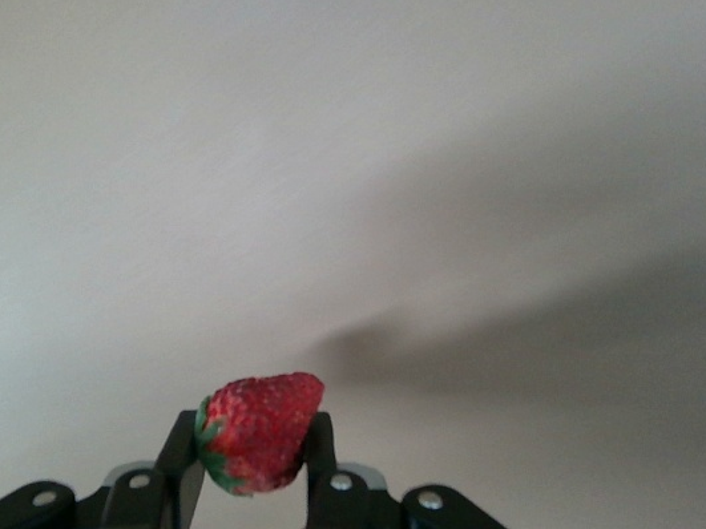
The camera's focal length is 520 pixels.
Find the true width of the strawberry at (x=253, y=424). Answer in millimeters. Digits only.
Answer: 30
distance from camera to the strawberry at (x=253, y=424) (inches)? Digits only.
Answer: 5.3
